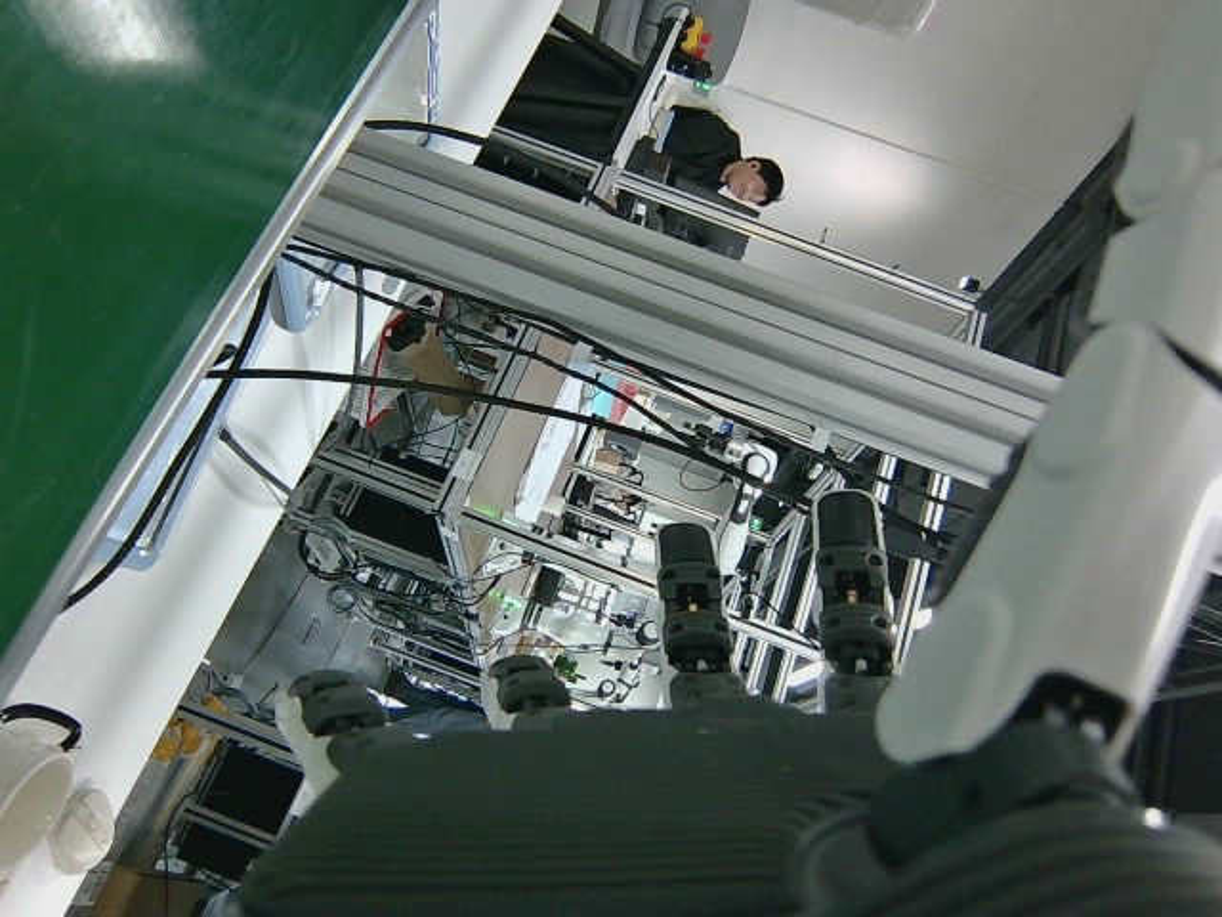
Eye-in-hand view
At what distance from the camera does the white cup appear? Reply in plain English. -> 636mm or so.
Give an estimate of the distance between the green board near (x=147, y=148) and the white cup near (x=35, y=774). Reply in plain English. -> That's roughly 601mm.
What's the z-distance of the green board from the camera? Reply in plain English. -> I'd say 215mm.
